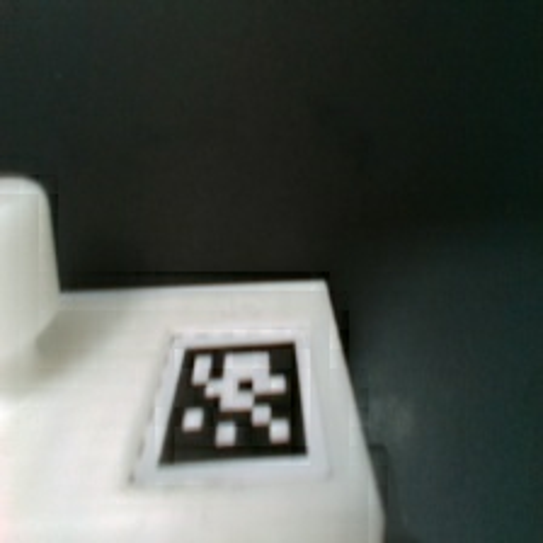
More than 50 mm between the camera and the surface at x=476, y=267? Answer in JSON.
Answer:
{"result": true}
Judging from the image, how far is the surface at x=221, y=199 from the surface at x=386, y=151, in mm? Answer in JSON.
Answer:
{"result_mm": 36}
I'd like the distance from the camera to the surface at x=49, y=83. In mm, please. Answer in JSON.
Answer:
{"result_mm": 77}
Would you say the surface at x=221, y=199 lies more than 180 mm from where the camera is? Answer in JSON.
Answer:
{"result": false}
Guess how far the surface at x=216, y=345 is from the lens. In mm, please. Answer in JSON.
Answer:
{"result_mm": 71}
Estimate the camera's range to the surface at x=231, y=112. In mm, please. Answer in JSON.
Answer:
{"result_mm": 80}
